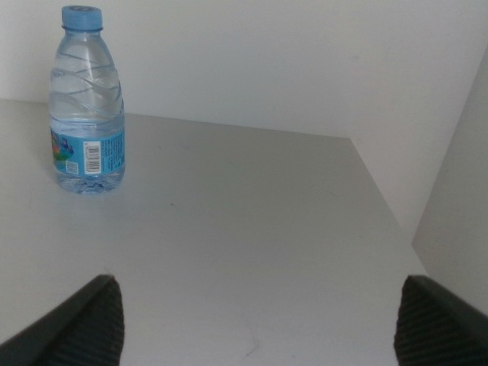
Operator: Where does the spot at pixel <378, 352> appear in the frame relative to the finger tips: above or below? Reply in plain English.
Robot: In the frame, the spot at pixel <378, 352> is below the finger tips.
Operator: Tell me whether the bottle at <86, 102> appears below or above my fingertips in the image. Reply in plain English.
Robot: The bottle at <86, 102> appears above the fingertips in the image.
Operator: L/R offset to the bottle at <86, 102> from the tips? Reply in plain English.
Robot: Laterally, the bottle at <86, 102> lies away from the gripper tips by 140 mm left.
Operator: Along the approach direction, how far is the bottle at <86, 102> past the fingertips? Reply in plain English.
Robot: Depth-wise, along the approach, the bottle at <86, 102> lies in front of the fingers by 302 mm.
